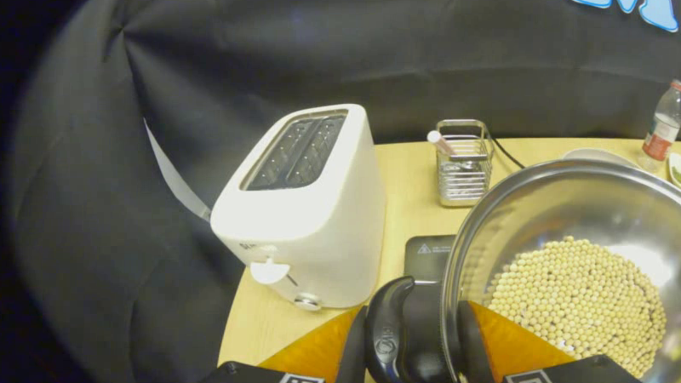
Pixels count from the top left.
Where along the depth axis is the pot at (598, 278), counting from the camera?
It's roughly 0.144 m from the lens.
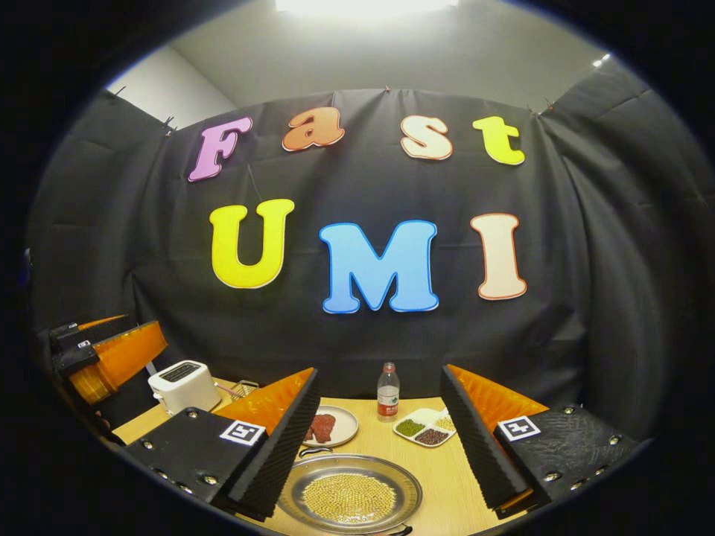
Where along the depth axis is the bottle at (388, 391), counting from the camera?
It's roughly 0.527 m from the lens.
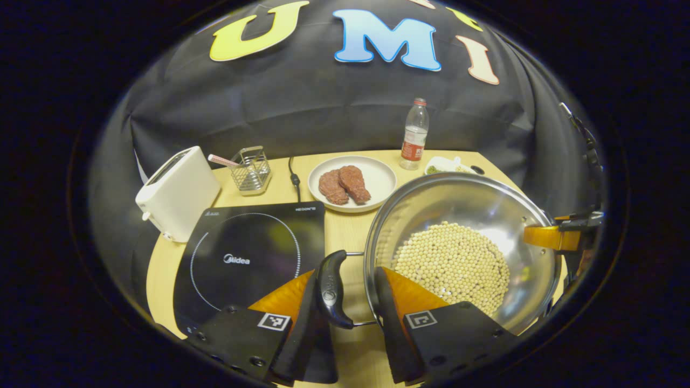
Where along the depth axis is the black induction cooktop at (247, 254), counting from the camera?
It's roughly 0.228 m from the lens.
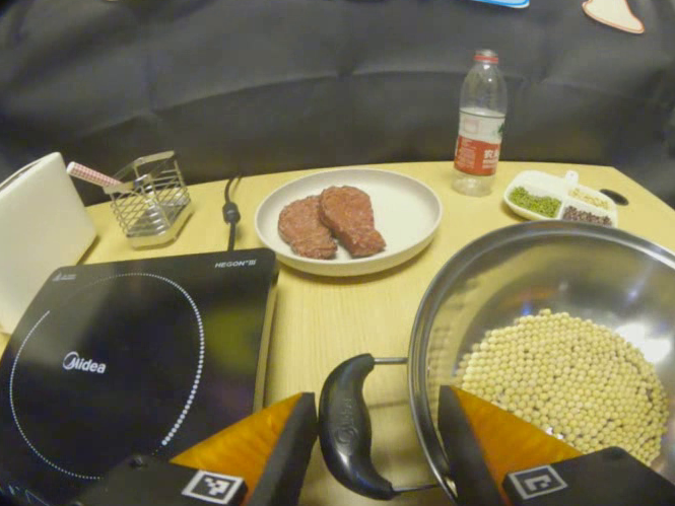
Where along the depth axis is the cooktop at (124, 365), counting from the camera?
It's roughly 0.179 m from the lens.
